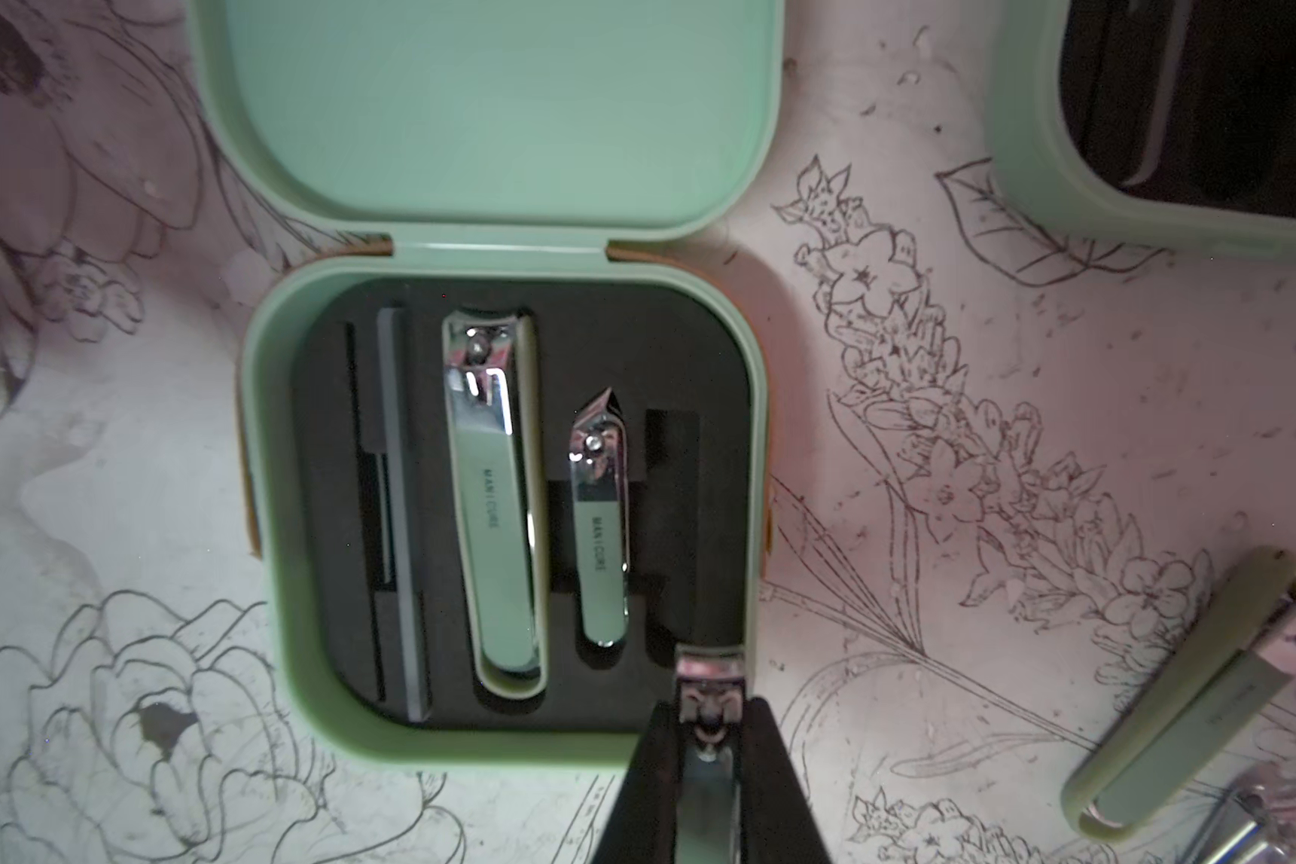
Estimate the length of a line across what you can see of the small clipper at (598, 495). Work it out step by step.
Actual size ≈ 5.6 cm
Edges: (596, 398), (603, 647)
Apparent size = √((603 - 596)² + (647 - 398)²) = 249 px
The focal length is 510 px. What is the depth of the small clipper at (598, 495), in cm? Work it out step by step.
Depth = focal length · actual size / apparent size = 510 · 5.6 / 249 = 11.5 cm
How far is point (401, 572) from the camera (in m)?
0.114
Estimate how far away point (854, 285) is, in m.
0.120
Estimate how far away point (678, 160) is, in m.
0.103
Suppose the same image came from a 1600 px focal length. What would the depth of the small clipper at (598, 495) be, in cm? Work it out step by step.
Depth = focal length · actual size / apparent size = 1600 · 5.6 / 249 = 36.0 cm
